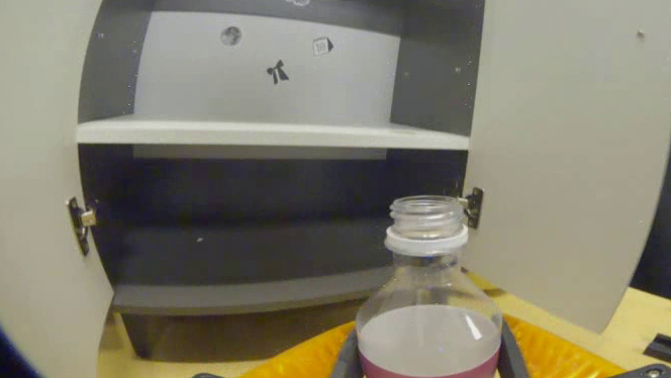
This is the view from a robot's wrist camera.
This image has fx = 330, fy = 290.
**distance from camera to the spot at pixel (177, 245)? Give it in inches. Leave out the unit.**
18.2

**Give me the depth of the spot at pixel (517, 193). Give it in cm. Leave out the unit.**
32.5

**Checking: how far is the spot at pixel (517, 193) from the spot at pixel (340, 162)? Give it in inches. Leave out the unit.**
14.3

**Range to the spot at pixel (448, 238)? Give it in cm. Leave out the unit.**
11.0

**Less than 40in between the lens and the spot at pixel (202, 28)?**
Yep

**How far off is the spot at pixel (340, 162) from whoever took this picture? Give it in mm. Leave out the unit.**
622

